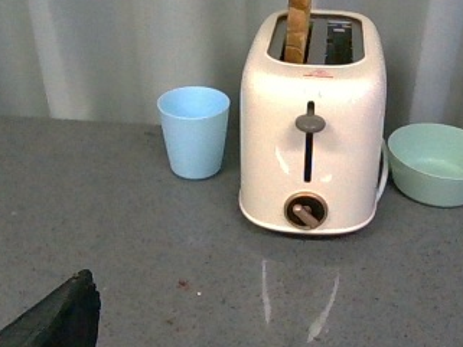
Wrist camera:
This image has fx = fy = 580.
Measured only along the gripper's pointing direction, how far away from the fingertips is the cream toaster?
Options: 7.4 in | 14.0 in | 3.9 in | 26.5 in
14.0 in

